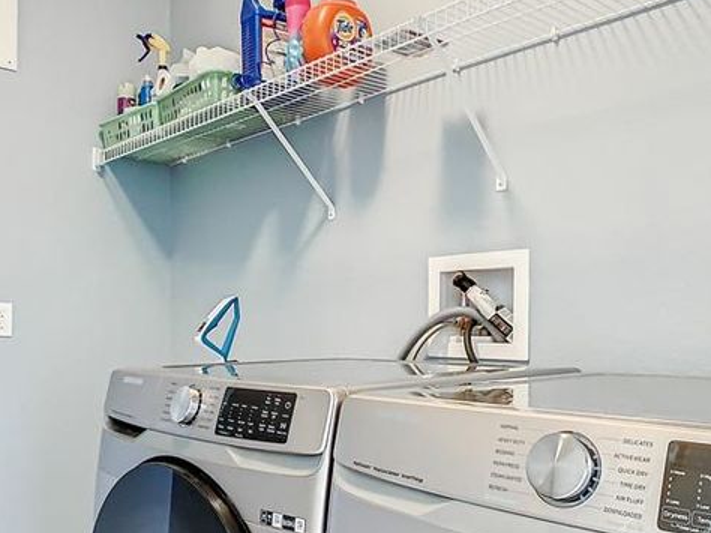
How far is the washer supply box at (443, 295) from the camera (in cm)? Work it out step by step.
Edges: (487, 251), (486, 360)
Physical size ≈ 23.4 cm
Size in pixels = √((487 − 486)² + (360 − 251)²) = 109 px
Focal length ≈ 710 px
Distance from the camera = focal length × physical size ÷ size in pixels = 710 × 23.4 ÷ 109 = 152.4 cm
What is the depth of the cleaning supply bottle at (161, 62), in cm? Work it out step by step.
Edges: (150, 31), (160, 96)
Physical size ≈ 21.3 cm
Size in pixels = √((160 − 150)² + (96 − 31)²) = 66 px
Distance from the camera = focal length × physical size ÷ size in pixels = 710 × 21.3 ÷ 66 = 229.1 cm
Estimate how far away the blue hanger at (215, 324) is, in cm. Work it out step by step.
Edges: (234, 295), (217, 360)
Physical size ≈ 15.3 cm
Size in pixels = √((234 − 217)² + (360 − 295)²) = 67 px
Distance from the camera = focal length × physical size ÷ size in pixels = 710 × 15.3 ÷ 67 = 162.1 cm
